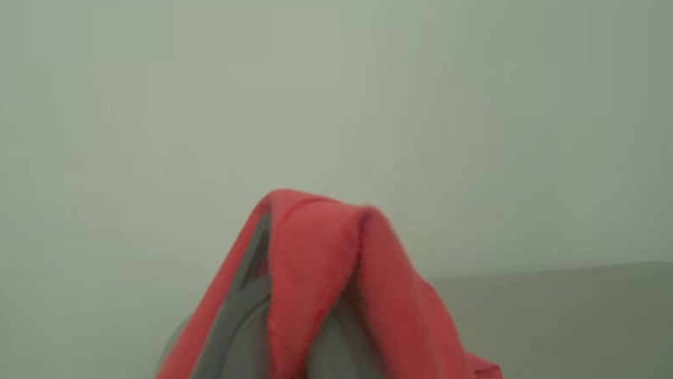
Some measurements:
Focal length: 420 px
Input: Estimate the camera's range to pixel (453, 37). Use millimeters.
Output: 832 mm
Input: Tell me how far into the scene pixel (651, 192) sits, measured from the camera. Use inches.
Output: 46.0 in
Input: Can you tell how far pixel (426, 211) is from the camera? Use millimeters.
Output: 929 mm
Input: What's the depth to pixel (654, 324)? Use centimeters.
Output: 66.3 cm
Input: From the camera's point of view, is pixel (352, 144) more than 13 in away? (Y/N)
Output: Y
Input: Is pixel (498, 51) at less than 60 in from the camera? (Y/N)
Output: Y
